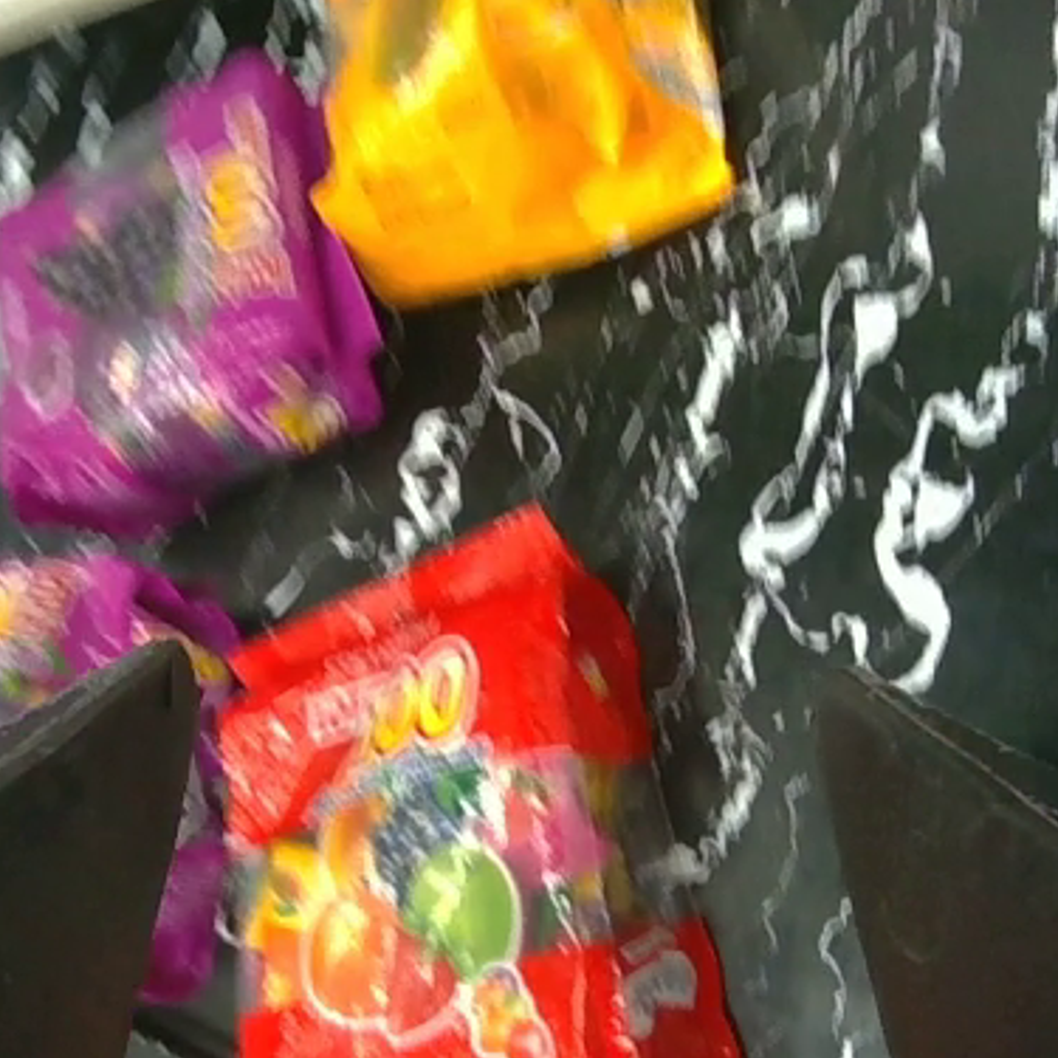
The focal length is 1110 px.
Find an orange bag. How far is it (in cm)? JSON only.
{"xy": [523, 111], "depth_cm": 34.9}
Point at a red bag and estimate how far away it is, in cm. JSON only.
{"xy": [483, 1025], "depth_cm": 28.4}
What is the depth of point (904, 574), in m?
0.321
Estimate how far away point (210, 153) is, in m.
0.393
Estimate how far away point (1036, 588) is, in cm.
30.4
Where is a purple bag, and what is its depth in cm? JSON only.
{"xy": [184, 323], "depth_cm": 37.2}
